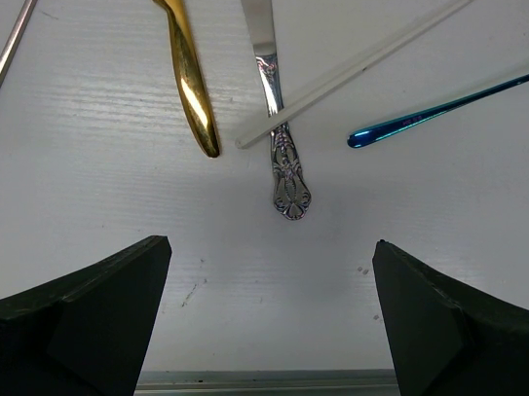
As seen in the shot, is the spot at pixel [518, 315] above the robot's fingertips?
no
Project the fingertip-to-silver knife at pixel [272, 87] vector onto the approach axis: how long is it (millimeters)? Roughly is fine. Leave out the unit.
138
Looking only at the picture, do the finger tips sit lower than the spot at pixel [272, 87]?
yes
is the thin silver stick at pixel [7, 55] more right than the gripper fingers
no
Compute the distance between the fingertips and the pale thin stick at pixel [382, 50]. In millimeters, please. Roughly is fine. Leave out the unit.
176
